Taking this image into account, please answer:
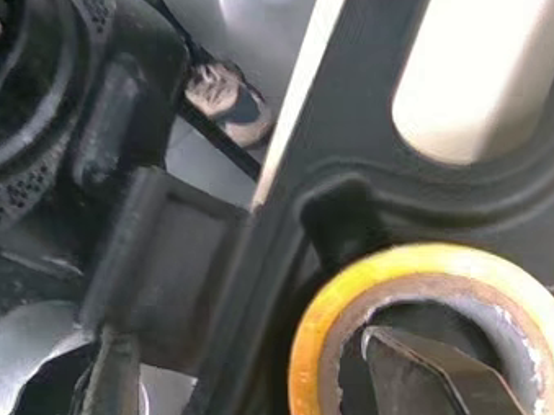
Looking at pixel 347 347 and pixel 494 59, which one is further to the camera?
pixel 494 59

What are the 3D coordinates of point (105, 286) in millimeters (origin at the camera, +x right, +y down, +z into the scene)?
(-31, 14, 112)

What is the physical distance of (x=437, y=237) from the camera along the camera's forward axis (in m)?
0.123

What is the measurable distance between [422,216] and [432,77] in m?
0.045

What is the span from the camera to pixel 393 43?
0.133 metres

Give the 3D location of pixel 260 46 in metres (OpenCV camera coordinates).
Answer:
(-0.009, -0.079, 0.329)

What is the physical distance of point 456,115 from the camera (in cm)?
14.8

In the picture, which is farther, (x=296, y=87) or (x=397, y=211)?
(x=296, y=87)

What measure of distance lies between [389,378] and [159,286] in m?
0.045

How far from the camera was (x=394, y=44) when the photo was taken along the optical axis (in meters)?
0.133

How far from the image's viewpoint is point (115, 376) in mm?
78

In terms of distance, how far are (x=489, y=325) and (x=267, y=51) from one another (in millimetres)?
244

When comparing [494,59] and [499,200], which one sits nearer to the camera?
[499,200]

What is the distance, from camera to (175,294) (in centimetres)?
11.9

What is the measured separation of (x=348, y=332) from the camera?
0.116 meters

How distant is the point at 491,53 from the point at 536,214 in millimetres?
48

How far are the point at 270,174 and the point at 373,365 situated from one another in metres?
0.058

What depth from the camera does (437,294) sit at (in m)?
0.112

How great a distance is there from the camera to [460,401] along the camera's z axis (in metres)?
0.073

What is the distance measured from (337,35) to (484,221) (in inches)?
1.84

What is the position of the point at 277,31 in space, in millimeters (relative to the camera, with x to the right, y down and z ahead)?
(-1, -85, 327)
